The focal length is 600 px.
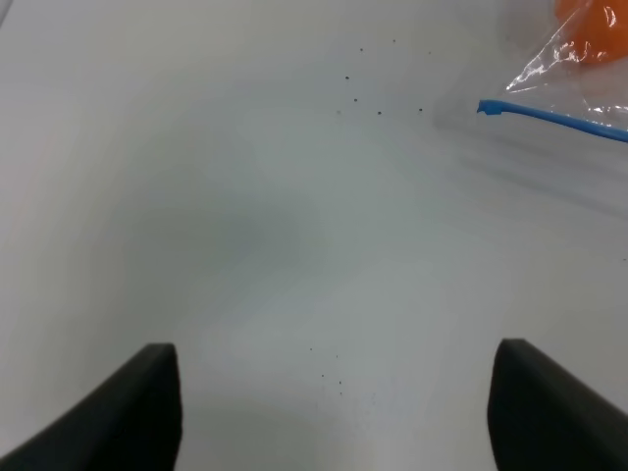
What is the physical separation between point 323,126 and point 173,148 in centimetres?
12.0

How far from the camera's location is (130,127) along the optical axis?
48.4cm

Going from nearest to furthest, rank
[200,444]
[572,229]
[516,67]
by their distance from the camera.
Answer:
[200,444] < [572,229] < [516,67]

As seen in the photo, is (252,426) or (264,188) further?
(264,188)

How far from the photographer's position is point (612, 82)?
0.49 meters

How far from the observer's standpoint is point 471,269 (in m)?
0.41

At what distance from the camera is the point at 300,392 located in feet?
1.21

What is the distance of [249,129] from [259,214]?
0.08 m

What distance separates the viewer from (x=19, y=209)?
1.458 feet

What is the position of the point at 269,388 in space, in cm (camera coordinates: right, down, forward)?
(-2.7, 9.7, 37.0)

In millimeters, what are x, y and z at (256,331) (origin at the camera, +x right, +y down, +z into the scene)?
(-37, 65, 390)

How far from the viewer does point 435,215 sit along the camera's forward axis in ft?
1.42

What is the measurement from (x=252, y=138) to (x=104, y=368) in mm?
204

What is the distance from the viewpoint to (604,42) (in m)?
0.49

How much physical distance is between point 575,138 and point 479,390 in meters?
0.22

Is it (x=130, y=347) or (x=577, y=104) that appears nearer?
(x=130, y=347)

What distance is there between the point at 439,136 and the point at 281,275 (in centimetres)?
17.1

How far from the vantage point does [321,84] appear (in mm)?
503

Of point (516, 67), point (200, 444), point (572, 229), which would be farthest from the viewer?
point (516, 67)

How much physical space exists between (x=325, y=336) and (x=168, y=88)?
257 mm

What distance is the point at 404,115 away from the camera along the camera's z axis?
19.02 inches

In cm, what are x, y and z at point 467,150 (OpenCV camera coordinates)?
(12.0, -6.3, 46.3)

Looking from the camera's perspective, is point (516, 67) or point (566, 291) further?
point (516, 67)
